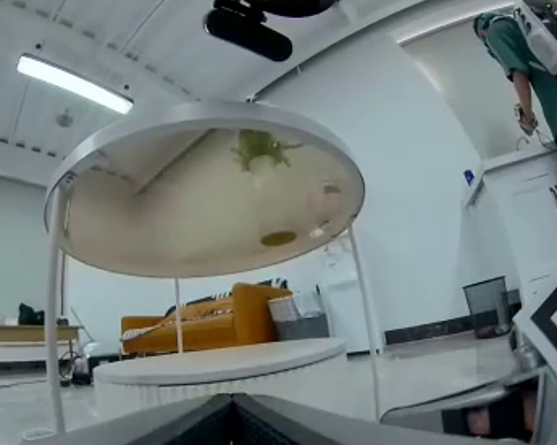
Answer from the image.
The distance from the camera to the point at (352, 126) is 6.8 feet.
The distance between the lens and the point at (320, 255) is 5.3 feet.
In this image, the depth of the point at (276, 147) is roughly 0.9 feet.
